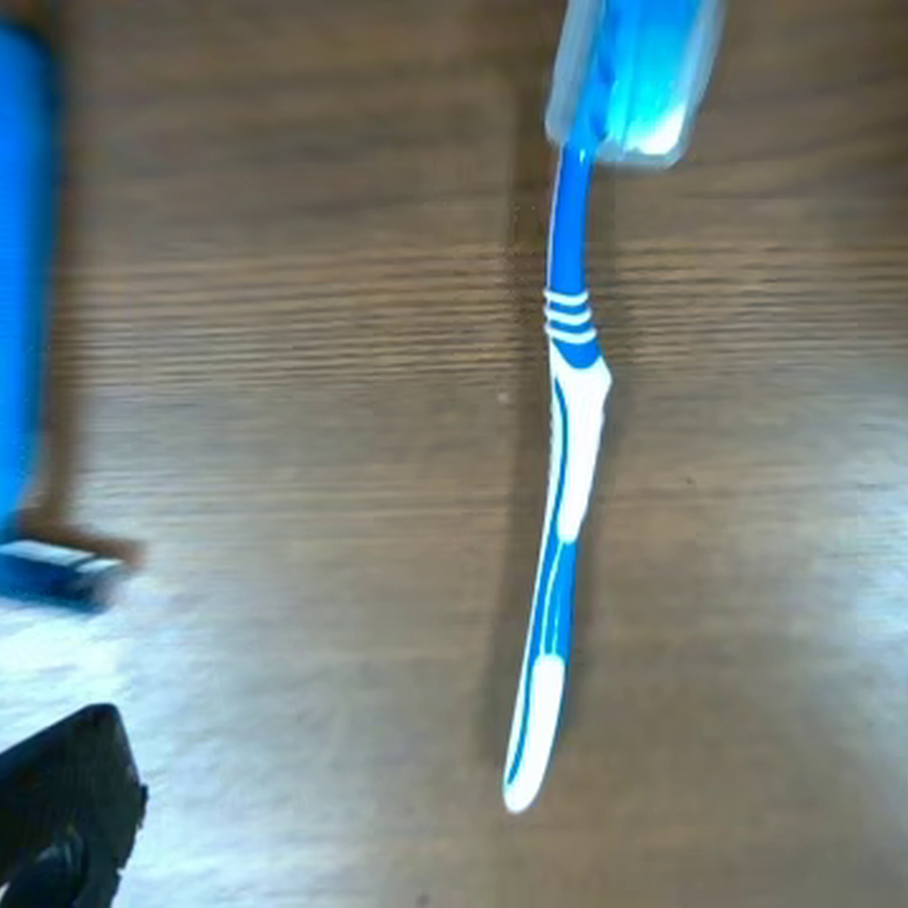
Input: my fingertips and the toothbrush seen at (639, 41), less than 0.07 m apart?
Output: no
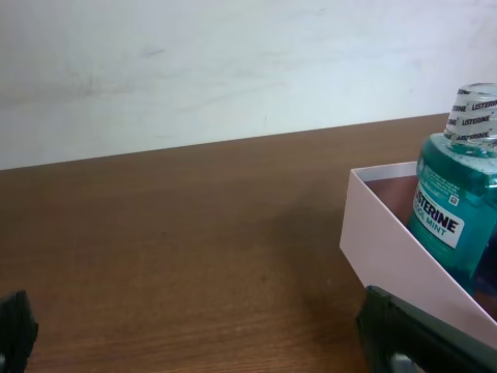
Input: my fingertips and the teal bottle, less than 0.1 m apart?
Output: no
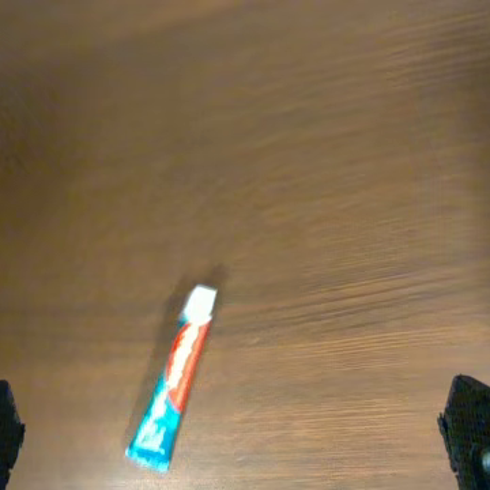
Input: my fingertips and the toothpaste tube, less than 0.2 m apart?
Output: no
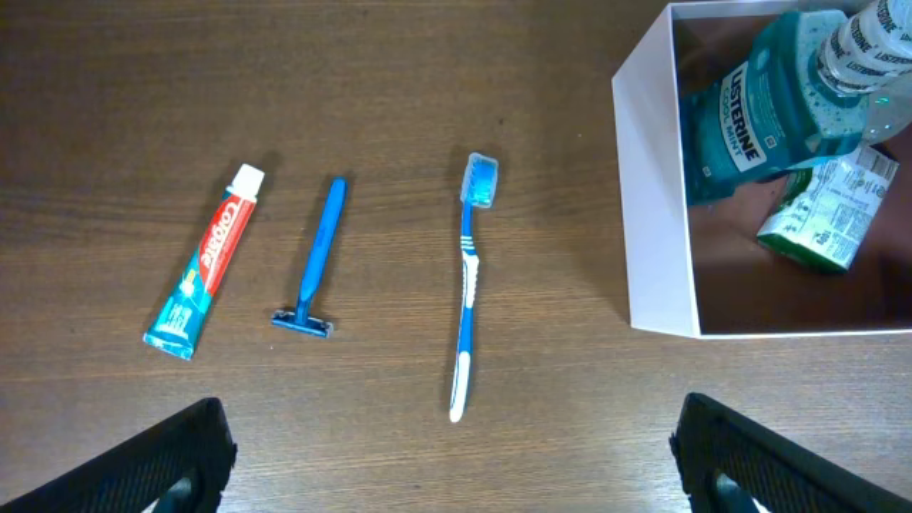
Input: my fingertips and the toothpaste tube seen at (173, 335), less than 0.6 m apart?
Output: yes
